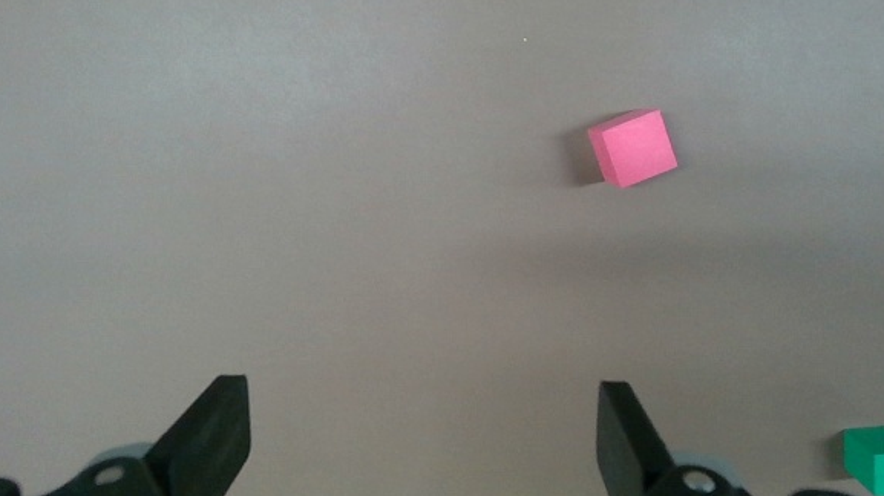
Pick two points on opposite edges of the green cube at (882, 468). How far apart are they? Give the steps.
Actual size ≈ 7.4 cm
Edges: (882, 426), (882, 495)
Apparent size = 495 − 426 = 69 px
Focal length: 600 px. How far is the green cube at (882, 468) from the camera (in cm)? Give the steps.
Depth = focal length × actual size / apparent size = 600 × 7.4 / 69 = 64.3 cm
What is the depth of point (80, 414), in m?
0.665
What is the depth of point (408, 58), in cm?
61.1
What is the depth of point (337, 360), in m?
0.659
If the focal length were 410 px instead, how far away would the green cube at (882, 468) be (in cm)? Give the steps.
Depth = focal length × actual size / apparent size = 410 × 7.4 / 69 = 44.0 cm
